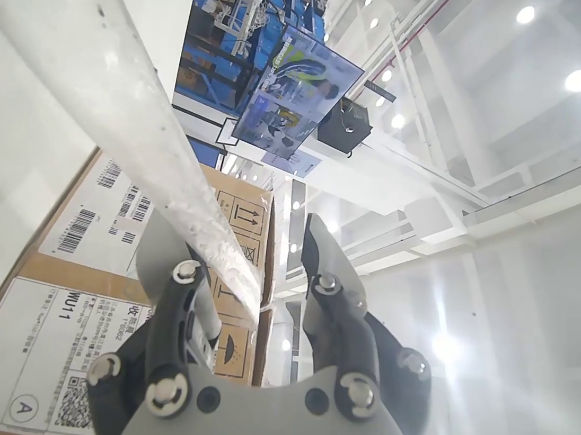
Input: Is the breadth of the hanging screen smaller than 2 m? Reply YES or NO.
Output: YES
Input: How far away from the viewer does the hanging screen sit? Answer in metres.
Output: It's roughly 2.52 m from the lens.
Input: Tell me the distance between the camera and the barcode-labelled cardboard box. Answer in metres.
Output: Close to 0.16 m.
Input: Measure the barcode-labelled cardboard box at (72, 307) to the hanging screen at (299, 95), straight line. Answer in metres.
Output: Roughly 2.75 m in a straight line.
